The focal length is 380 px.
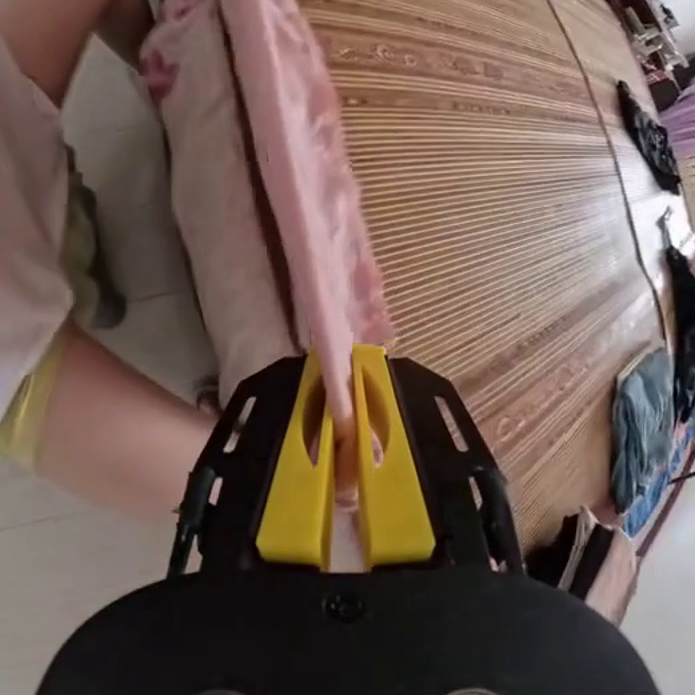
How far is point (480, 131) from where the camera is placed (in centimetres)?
60.3

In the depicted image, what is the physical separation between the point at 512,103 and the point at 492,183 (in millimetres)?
250

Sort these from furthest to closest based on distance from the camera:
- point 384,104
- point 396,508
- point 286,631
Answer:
1. point 384,104
2. point 396,508
3. point 286,631

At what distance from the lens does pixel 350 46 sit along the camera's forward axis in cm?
47.1

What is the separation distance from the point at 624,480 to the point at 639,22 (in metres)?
2.402

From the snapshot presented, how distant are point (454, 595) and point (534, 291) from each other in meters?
0.717

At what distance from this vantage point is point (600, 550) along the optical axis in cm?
55.6

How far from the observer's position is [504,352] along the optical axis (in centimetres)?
62.1

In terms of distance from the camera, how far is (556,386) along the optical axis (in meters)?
0.669

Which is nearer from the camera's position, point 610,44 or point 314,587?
point 314,587

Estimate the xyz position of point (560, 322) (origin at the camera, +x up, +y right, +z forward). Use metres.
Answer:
(0.044, 0.439, 0.704)

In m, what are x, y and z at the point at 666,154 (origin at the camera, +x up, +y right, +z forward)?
(0.792, 1.383, 1.130)

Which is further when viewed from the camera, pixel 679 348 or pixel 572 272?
pixel 679 348

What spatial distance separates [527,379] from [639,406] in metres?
0.429

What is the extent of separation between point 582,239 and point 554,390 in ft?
1.252

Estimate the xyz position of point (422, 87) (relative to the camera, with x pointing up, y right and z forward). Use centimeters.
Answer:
(43.8, 12.7, 53.8)

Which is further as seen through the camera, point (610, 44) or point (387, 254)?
point (610, 44)

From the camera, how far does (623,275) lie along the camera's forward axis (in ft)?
2.838

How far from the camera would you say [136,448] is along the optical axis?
40.9 cm

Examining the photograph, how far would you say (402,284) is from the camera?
51.4cm

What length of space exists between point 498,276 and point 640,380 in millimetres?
554

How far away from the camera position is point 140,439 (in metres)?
0.415

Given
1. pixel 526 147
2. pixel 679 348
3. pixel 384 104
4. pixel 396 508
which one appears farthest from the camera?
pixel 679 348
